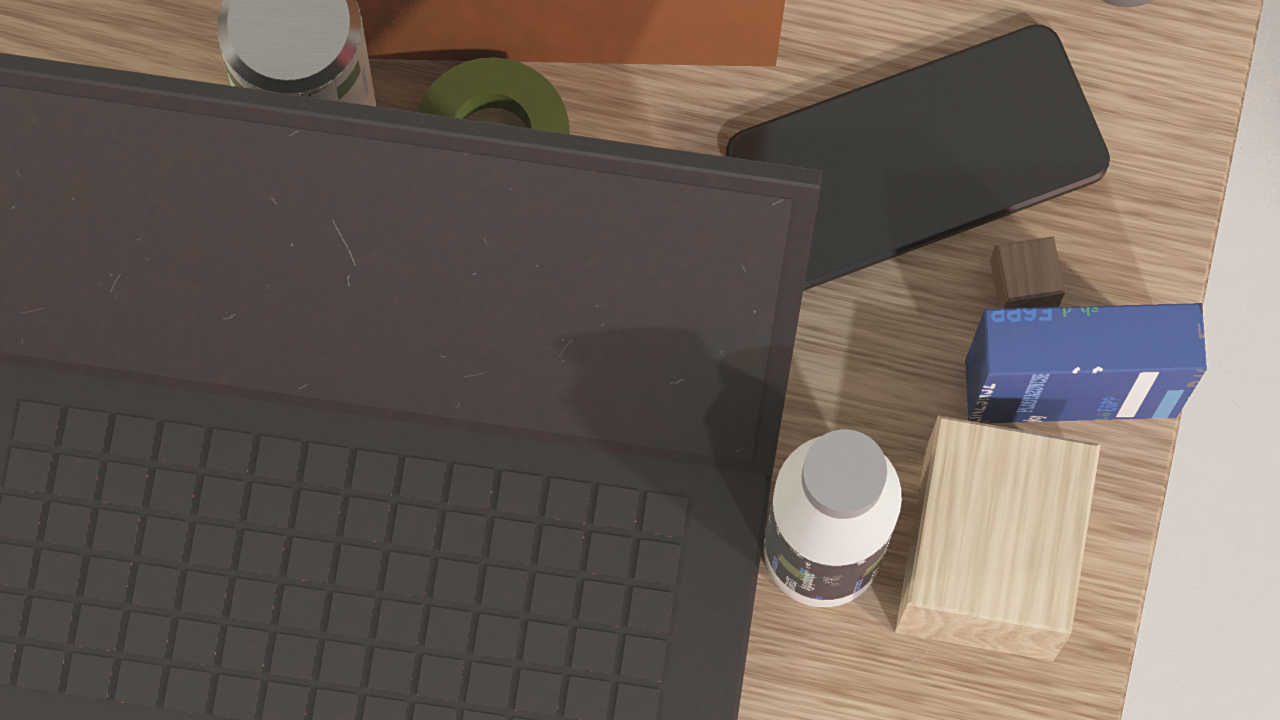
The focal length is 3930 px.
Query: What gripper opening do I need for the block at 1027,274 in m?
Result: 0.03 m
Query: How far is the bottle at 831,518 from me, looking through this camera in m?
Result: 1.41 m
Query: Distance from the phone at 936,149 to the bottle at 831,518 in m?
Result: 0.21 m
